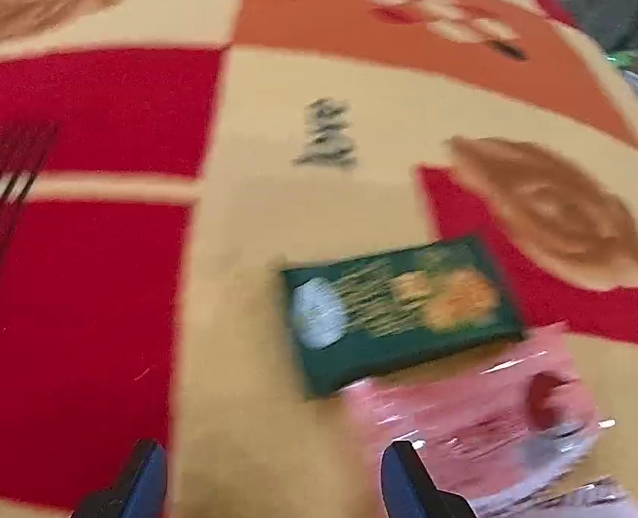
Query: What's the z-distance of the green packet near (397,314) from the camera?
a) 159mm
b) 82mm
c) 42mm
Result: a) 159mm
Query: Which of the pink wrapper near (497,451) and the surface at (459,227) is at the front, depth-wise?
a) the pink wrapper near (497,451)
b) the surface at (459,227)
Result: a) the pink wrapper near (497,451)
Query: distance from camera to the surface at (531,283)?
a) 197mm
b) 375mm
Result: a) 197mm
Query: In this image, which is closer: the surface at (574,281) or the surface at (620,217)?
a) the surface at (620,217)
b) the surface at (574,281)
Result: b) the surface at (574,281)
